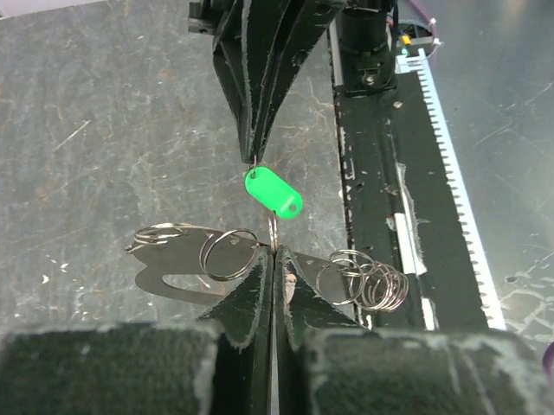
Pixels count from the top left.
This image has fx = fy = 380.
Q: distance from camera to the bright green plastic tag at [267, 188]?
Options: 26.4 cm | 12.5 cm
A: 26.4 cm
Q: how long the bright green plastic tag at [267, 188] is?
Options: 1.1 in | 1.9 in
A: 1.9 in
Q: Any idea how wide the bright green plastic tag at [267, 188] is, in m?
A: 0.022 m.
